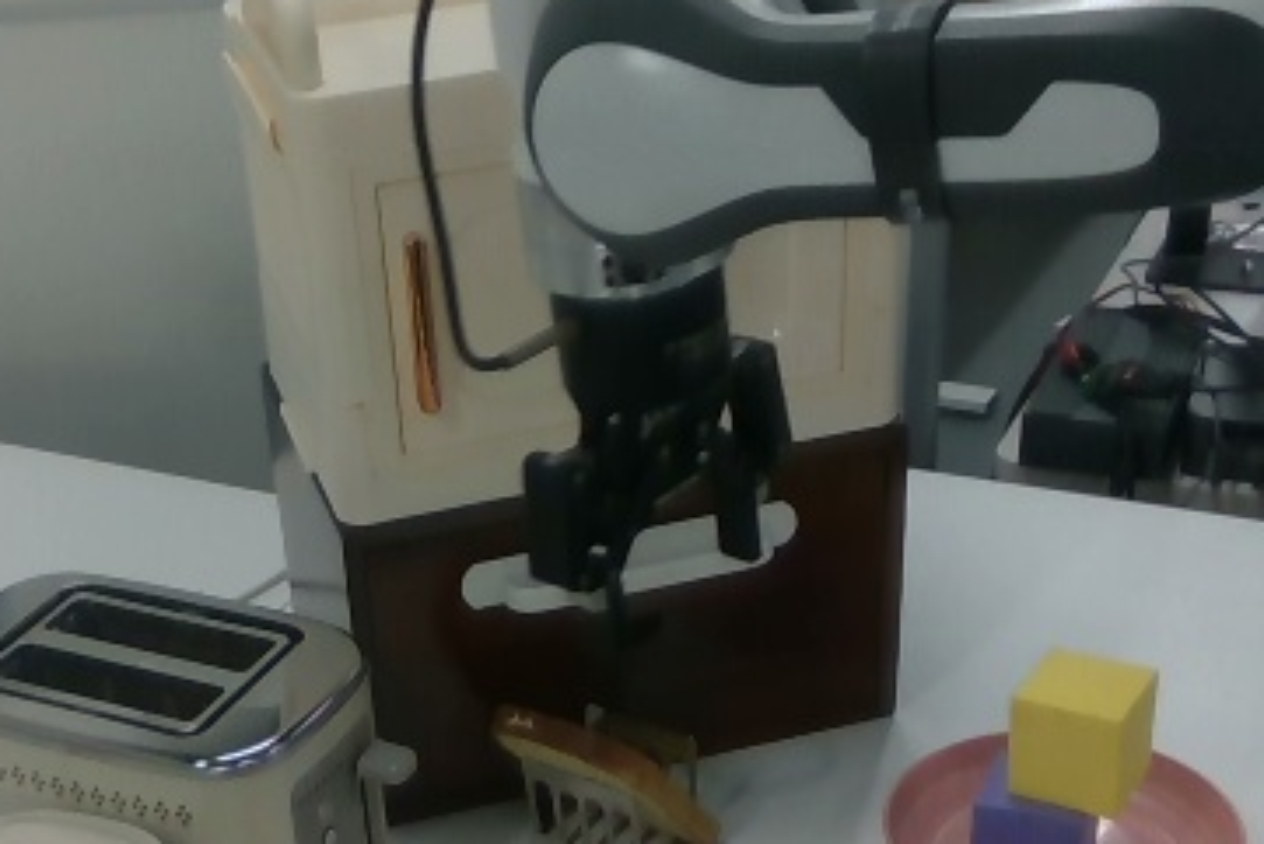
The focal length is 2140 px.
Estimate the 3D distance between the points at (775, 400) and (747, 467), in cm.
3.3
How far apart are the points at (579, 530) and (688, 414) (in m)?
0.078
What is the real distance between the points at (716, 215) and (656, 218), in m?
0.021
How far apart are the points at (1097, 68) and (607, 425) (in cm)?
31.4
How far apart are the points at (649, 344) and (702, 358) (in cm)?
2.6
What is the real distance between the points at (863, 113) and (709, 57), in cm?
5.5
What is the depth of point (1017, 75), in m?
0.644
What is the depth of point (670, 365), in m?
0.891
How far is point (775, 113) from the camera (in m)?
0.688
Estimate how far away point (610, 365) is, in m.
0.895
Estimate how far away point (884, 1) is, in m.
0.754
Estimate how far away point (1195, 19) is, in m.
0.619
